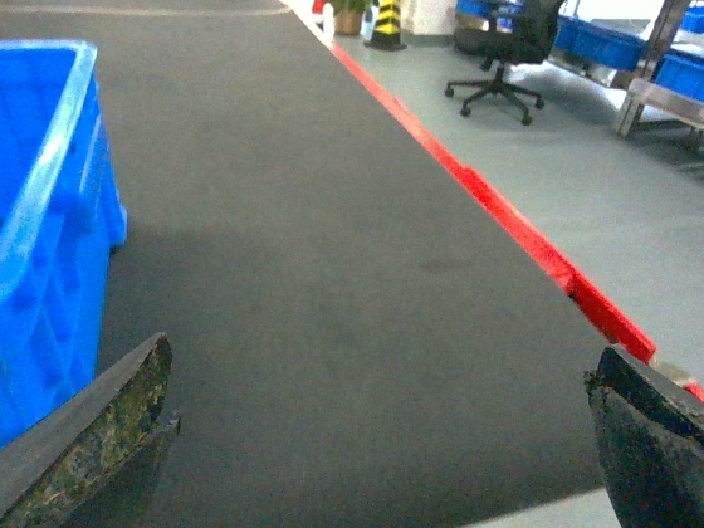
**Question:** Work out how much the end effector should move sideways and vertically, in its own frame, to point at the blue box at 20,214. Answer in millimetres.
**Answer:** left 147, down 34

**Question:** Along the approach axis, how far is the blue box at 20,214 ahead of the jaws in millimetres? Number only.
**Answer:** 122

